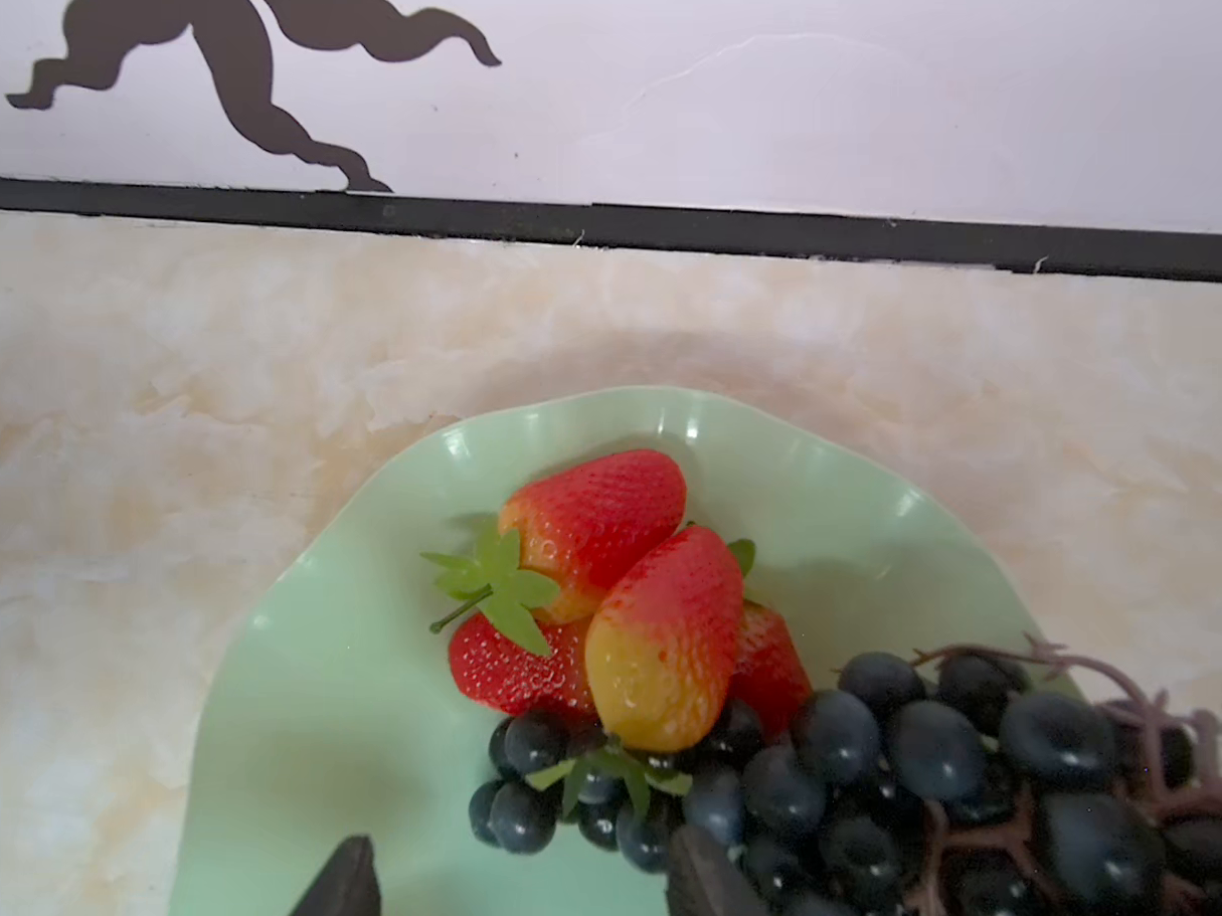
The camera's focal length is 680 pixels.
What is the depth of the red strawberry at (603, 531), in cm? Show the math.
True size ~ 5.2 cm
Opposite edges: (522, 565), (685, 497)
Size in the image = sqrt((685 - 522)**2 + (565 - 497)**2) = 177 px
Depth = focal length * true size / size in the image = 680 * 5.2 / 177 = 20.0 cm
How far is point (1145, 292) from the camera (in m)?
0.27
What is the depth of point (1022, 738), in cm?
13.0
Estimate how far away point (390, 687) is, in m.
0.21
